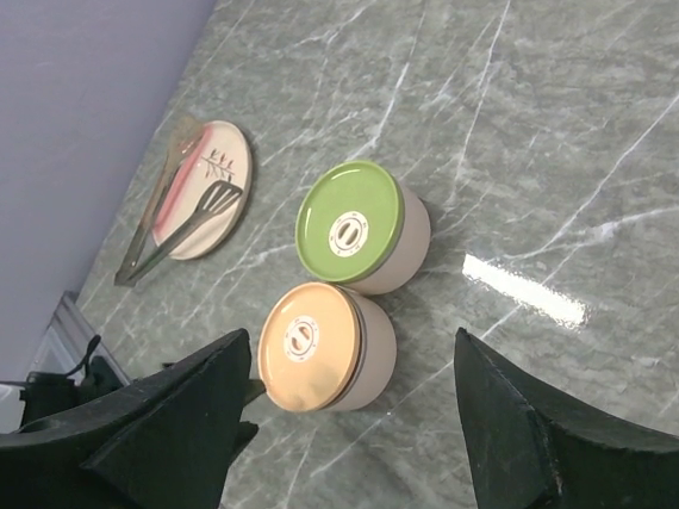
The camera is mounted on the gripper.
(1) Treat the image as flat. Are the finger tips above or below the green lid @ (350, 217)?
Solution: Below.
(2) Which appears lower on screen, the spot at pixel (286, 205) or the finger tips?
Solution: The finger tips.
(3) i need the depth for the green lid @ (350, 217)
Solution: 16.7 inches.
